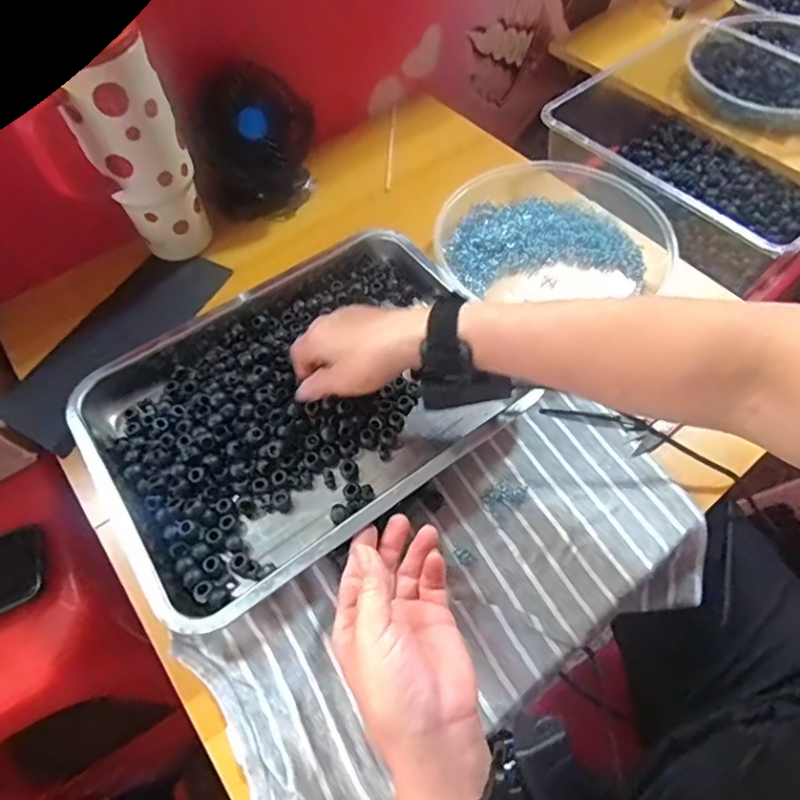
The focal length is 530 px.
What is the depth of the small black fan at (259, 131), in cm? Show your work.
Edge pixels: (249, 61), (249, 221)
Physical size ≈ 16.9 cm
Apparent size = 221 − 61 = 160 px
Depth = focal length × physical size ÷ apparent size = 530 × 16.9 ÷ 160 = 56.0 cm
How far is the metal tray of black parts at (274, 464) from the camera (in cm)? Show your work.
Edge pixels: (115, 525), (448, 288)
Physical size ≈ 35.7 cm
Apparent size = √((448 − 115)² + (525 − 288)²) = 409 px
Depth = focal length × physical size ÷ apparent size = 530 × 35.7 ÷ 409 = 46.3 cm
